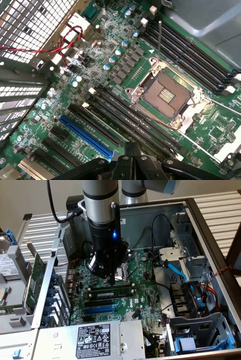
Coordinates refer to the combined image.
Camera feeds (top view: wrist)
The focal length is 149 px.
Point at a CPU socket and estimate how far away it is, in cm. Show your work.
Position in the image: (165, 95)
Edges: (150, 117), (183, 75)
Size in pixels = √((183 − 150)² + (117 − 75)²) = 53 px
Real size ≈ 7.7 cm
Distance from the camera = focal length × real size ÷ size in pixels = 149 × 7.7 ÷ 53 = 21.6 cm
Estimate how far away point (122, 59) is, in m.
0.21
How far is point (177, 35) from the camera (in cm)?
20.8
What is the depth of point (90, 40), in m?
0.21
